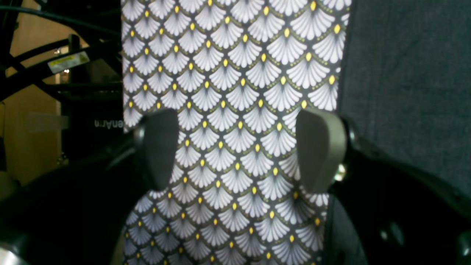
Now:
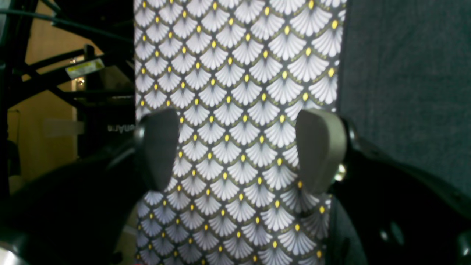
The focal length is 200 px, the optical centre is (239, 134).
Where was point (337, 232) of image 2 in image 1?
[332, 245]
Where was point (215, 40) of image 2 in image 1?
[209, 39]
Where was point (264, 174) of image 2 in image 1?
[259, 184]
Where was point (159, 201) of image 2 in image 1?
[149, 208]
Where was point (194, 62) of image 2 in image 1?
[187, 62]
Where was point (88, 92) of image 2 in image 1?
[73, 85]
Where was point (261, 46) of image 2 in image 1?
[259, 48]
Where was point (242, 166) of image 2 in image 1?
[236, 174]
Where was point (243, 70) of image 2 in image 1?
[239, 74]
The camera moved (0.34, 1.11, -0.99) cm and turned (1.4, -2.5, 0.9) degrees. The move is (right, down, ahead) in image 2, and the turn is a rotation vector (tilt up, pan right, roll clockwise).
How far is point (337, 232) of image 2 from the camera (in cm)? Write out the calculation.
Match in image 1: (332, 245)
Lens distortion: small
With the camera's turn undone = (332, 245) rotated by (-1.4, 2.5, -0.9) degrees = (346, 252)
Disparity in y = 252 − 232 = 20 px
Pixels from centre = 252 − 134 = 118 px
Depth = (focal length × move down − pixels from centre × move ahead) ÷ disparity = (200 × 1.11 − 118 × (-0.99)) ÷ 20 = (222 − (-116.82)) ÷ 20 = 338.82 ÷ 20 = 16.9 cm
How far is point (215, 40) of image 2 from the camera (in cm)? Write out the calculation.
Match in image 1: (209, 39)
Lens distortion: small
With the camera's turn undone = (209, 39) rotated by (-1.4, 2.5, -0.9) degrees = (217, 46)
Disparity in y = 46 − 40 = 6 px, too small to triangulate
Estimated depth ≈ 21.2 cm
